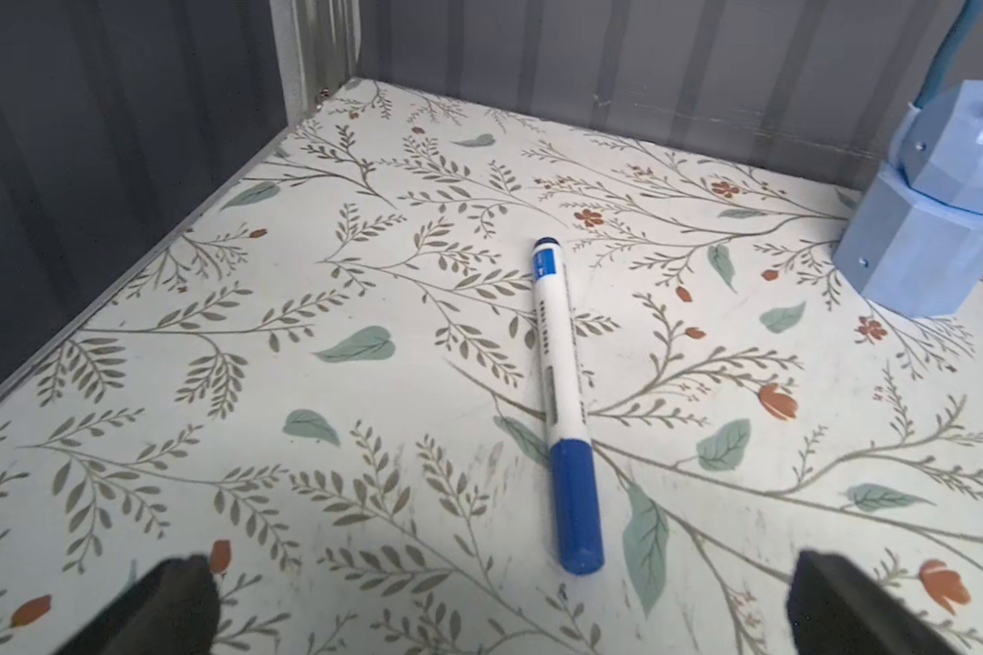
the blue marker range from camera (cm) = 21.4
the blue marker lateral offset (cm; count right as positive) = 2.8
